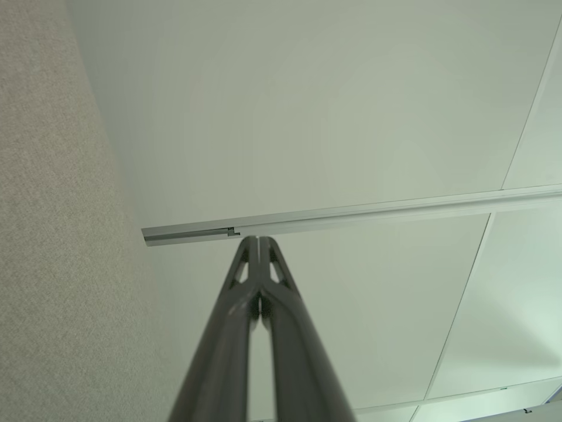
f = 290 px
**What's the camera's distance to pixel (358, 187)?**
about 77.3 centimeters

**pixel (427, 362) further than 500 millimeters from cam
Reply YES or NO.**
YES

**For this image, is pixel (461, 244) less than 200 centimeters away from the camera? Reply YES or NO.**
YES

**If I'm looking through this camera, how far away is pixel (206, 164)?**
about 68.0 centimeters

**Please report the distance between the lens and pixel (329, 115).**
about 67.1 centimeters

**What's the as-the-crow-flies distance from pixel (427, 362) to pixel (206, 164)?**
about 121.1 centimeters

